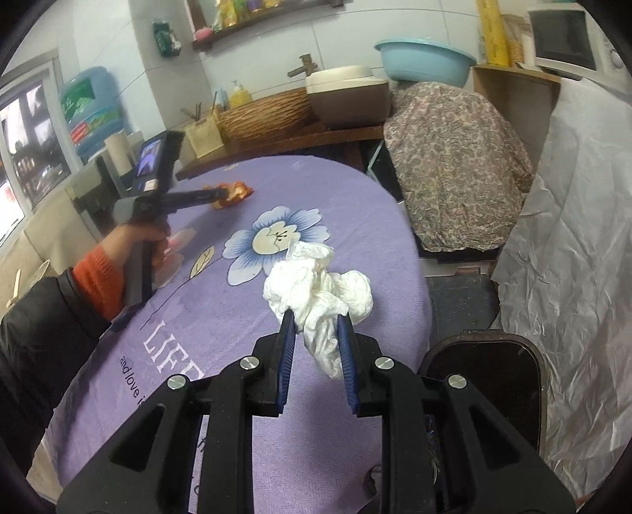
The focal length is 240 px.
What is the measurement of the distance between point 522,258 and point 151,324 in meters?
0.852

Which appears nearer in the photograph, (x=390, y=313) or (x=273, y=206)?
(x=390, y=313)

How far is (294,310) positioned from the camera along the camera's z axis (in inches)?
4.77

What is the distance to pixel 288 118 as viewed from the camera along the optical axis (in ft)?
2.283

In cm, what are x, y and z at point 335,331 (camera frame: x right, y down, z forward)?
(1.0, 3.9, 12.3)

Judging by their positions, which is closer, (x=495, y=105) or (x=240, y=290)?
(x=240, y=290)

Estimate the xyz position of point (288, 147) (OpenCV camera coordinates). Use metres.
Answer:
(-0.082, -0.328, 0.683)

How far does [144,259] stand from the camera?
24.0cm

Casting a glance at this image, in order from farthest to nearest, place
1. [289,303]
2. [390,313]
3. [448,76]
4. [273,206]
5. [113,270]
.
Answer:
[448,76] → [273,206] → [113,270] → [390,313] → [289,303]

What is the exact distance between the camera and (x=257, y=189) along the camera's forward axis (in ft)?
1.369

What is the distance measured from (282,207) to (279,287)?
227 mm

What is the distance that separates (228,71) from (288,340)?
1291 millimetres

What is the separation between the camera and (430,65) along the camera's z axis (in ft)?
1.581

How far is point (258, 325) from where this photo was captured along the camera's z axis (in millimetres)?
202

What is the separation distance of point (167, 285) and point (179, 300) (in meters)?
0.048

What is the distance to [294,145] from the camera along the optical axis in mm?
676

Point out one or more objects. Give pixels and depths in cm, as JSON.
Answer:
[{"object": "crumpled white tissue", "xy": [319, 292], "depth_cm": 12.8}, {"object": "round table", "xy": [375, 221], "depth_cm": 27.1}, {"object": "dark bin", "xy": [489, 379], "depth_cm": 31.6}]

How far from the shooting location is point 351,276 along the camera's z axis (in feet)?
0.493
